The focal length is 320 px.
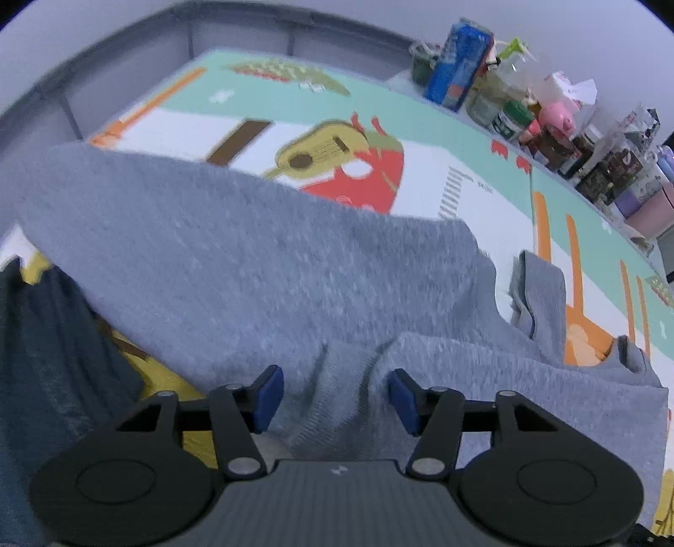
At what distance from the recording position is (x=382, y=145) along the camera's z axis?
344 millimetres

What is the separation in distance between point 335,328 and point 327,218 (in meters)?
0.096

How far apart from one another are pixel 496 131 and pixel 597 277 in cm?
27.3

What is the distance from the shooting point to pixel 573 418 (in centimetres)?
21.0

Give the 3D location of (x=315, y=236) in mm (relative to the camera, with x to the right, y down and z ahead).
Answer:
(-17, -51, 251)

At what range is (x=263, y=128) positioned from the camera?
328mm

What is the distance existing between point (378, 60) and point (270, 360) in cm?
118.1

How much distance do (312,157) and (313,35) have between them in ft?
3.489

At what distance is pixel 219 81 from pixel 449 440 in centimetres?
51.1

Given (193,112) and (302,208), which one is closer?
(302,208)

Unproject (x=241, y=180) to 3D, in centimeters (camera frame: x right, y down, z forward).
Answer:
(-8.5, -10.7, 26.1)

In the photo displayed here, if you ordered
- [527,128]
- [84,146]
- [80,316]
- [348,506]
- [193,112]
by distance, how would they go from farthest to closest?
1. [527,128]
2. [193,112]
3. [84,146]
4. [80,316]
5. [348,506]

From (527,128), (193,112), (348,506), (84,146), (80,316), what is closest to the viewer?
(348,506)

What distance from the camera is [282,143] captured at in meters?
0.320

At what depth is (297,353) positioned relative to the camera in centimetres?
20.9

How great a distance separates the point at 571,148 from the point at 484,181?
0.218m

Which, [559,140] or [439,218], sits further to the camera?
[559,140]

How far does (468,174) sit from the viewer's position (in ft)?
1.159

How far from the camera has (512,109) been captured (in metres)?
0.365

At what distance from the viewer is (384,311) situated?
23.0 centimetres

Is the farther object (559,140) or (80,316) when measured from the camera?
(559,140)

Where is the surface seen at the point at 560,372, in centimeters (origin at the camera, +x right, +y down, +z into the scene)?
(18.9, 6.2, 21.3)

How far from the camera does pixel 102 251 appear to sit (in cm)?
21.5
